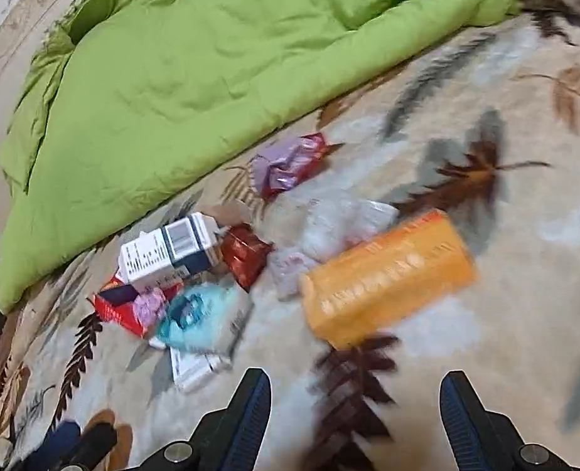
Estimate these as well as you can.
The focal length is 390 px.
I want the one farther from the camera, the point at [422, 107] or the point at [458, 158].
The point at [422, 107].
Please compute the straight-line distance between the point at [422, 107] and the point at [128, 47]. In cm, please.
Roughly 54 cm.
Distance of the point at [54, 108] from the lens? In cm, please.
Roughly 63 cm.
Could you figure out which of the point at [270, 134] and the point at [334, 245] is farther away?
The point at [270, 134].
